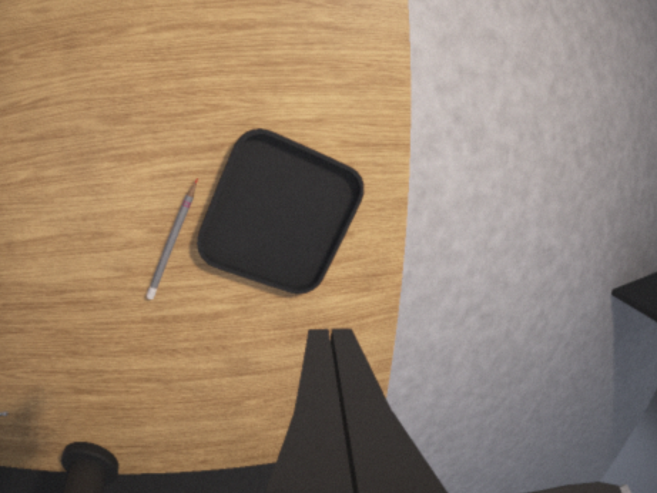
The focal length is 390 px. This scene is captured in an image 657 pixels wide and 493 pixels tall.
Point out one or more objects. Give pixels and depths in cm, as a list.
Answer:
- pencil [171,241]: 37.1 cm
- tray [280,213]: 40.0 cm

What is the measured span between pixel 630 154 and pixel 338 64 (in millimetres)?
2017

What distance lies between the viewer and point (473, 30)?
112.5 centimetres

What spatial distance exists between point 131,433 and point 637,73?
2.419 m

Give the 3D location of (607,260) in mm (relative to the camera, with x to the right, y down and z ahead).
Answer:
(1545, 91, 1771)

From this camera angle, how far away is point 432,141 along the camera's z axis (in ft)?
3.993

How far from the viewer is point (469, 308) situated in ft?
4.996

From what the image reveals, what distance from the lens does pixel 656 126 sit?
1.604m

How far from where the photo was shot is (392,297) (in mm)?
484

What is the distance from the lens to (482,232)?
1.408 m

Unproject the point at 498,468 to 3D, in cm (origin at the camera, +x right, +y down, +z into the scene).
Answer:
(119.2, 149.9, 220.1)

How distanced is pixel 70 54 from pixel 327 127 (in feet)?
0.893

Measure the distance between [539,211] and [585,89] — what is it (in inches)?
23.23

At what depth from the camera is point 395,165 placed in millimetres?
423

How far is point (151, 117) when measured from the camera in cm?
33.1
